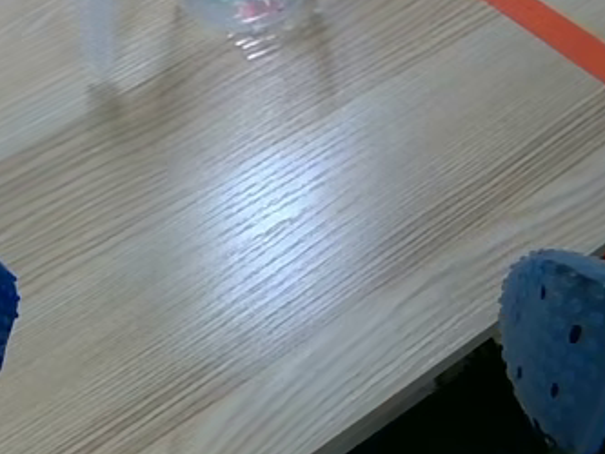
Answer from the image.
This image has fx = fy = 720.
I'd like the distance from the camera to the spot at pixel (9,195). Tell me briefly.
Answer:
Its depth is about 32.5 cm.
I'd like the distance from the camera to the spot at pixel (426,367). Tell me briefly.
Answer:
Its depth is about 27.8 cm.
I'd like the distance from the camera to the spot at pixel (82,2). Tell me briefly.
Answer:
Its depth is about 32.7 cm.
